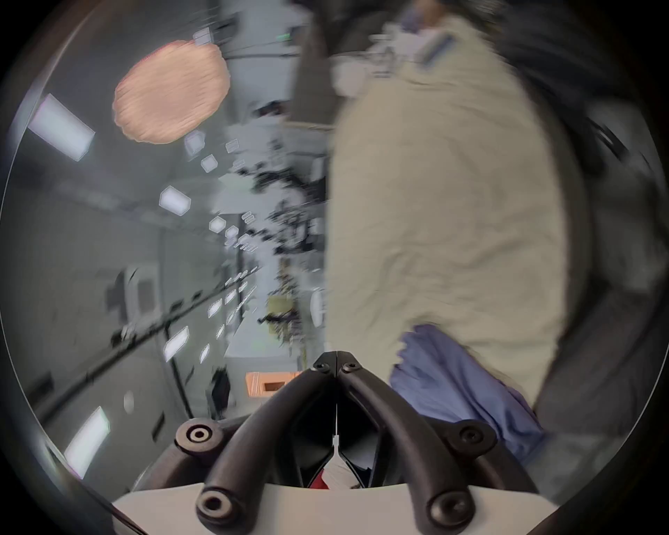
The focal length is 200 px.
<question>Which one's nearer, the spot at pixel x=407, y=185 or the spot at pixel x=215, y=193?</question>
<answer>spot at pixel x=407, y=185</answer>
<question>Which is the more faraway one, the spot at pixel x=285, y=348 or the spot at pixel x=474, y=193?</question>
<answer>spot at pixel x=285, y=348</answer>
<question>Need to know the nearer one: the spot at pixel x=175, y=254 or the spot at pixel x=413, y=152.</question>
<answer>spot at pixel x=413, y=152</answer>
<question>Please tell me the depth of the spot at pixel x=420, y=318 as seen from the camera. I need it in cm.</question>
<answer>36.9</answer>
<question>Measure the spot at pixel x=420, y=318 to the spot at pixel x=474, y=193, straight line. I need it in cm.</question>
<answer>25.6</answer>
<question>Work out how far the spot at pixel x=285, y=348 is from the spot at pixel x=175, y=254. I need it in cm.</question>
<answer>538.0</answer>
